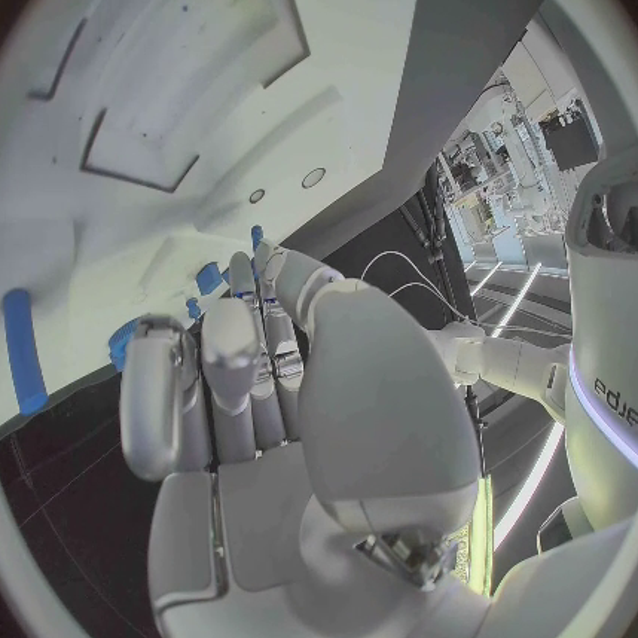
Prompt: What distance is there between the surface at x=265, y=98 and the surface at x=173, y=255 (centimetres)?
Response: 10.8

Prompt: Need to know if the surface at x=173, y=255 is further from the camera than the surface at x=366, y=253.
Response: No

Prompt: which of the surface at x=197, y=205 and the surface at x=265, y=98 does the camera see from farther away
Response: surface at x=197, y=205

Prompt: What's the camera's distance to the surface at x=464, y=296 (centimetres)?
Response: 116.9

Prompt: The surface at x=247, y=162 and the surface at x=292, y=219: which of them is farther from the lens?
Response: surface at x=292, y=219

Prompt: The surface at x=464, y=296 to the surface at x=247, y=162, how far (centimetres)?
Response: 149.9

